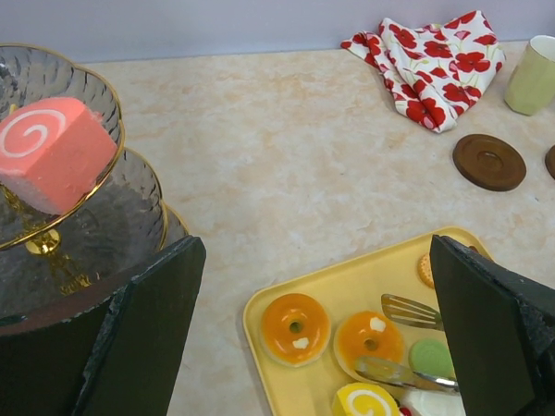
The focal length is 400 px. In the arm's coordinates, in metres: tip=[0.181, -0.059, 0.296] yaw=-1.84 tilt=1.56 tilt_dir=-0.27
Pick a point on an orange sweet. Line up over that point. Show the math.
Orange sweet: at (296, 323)
Going straight down, the gripper lands at: (282, 412)
Offset right in the image ≈ 0.008 m
Offset up in the image ≈ 0.073 m
Image right, in the arm's axes = (cos(yaw), sin(yaw)) = (cos(-1.84), sin(-1.84)) = (-0.266, -0.964)
Image up, in the arm's axes = (-sin(yaw), cos(yaw)) = (0.964, -0.266)
Move = offset right × image right + offset up × image up = 0.008 × (-0.266, -0.964) + 0.073 × (0.964, -0.266) = (0.068, -0.027) m
New position = tip + move = (0.181, -0.059) + (0.068, -0.027) = (0.249, -0.086) m
Distance to move = √(0.068² + (-0.027)²) = 0.073 m
Already lined up (within 0.02 m)? 0.073 ≥ 0.02, so no
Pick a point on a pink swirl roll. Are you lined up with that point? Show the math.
Pink swirl roll: at (48, 148)
Going straight down, the gripper lands at: (282, 412)
Offset right in the image ≈ -0.133 m
Offset up in the image ≈ 0.066 m
Image right, in the arm's axes = (cos(yaw), sin(yaw)) = (cos(-1.84), sin(-1.84)) = (-0.266, -0.964)
Image up, in the arm's axes = (-sin(yaw), cos(yaw)) = (0.964, -0.266)
Move = offset right × image right + offset up × image up = -0.133 × (-0.266, -0.964) + 0.066 × (0.964, -0.266) = (0.099, 0.111) m
New position = tip + move = (0.181, -0.059) + (0.099, 0.111) = (0.280, 0.052) m
Distance to move = √(0.099² + 0.111²) = 0.149 m
Lined up (within 0.02 m)? 0.149 ≥ 0.02, so no
